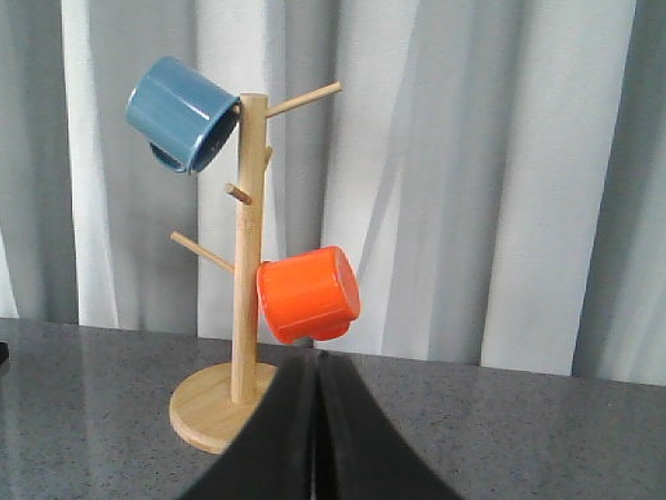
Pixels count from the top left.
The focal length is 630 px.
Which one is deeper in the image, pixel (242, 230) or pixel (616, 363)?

pixel (616, 363)

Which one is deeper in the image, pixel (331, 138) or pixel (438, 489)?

pixel (331, 138)

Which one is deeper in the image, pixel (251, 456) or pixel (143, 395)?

pixel (143, 395)

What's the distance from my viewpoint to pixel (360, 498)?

7.0 cm

